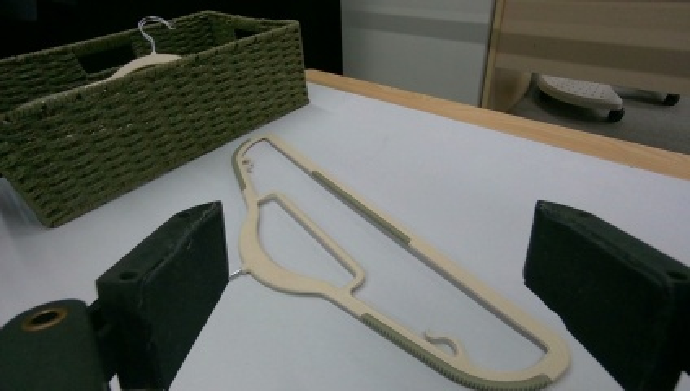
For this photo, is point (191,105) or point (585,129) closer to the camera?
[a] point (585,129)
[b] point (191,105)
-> b
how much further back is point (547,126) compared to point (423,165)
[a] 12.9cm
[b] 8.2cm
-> b
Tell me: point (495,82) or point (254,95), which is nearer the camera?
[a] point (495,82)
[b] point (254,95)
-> b
